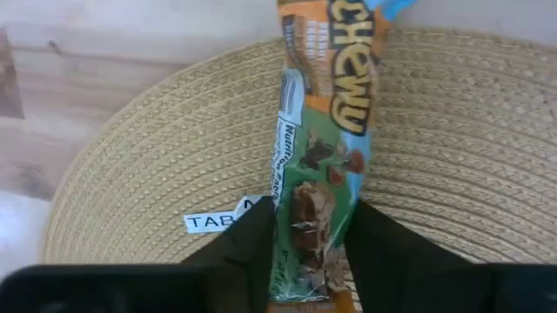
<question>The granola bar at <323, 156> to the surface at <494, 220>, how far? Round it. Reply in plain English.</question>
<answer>The granola bar at <323, 156> and the surface at <494, 220> are 7 cm apart.</answer>
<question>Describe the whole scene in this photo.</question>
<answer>A colorful snack wrapper with the word "CHEWY" on it lies on a round, tan woven mat, over a pale surface. A small white label with dark letters is stuck to the mat beside it. Blurry dark gripper fingers reach in from the bottom edge.</answer>
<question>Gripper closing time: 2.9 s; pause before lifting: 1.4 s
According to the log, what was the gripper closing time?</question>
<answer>2.9 s</answer>
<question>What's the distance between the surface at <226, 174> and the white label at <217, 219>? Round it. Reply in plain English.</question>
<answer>In the real scene, the surface at <226, 174> and the white label at <217, 219> are separated by 2 cm, point to point.</answer>
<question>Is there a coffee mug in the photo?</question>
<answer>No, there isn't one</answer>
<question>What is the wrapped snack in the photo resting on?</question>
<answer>A round, tan woven placemat</answer>
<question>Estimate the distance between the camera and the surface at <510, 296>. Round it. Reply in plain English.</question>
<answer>The surface at <510, 296> has a depth from the camera of 4 cm.</answer>
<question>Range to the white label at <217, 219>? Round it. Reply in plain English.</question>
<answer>Measured from the camera, the white label at <217, 219> is 12 cm away.</answer>
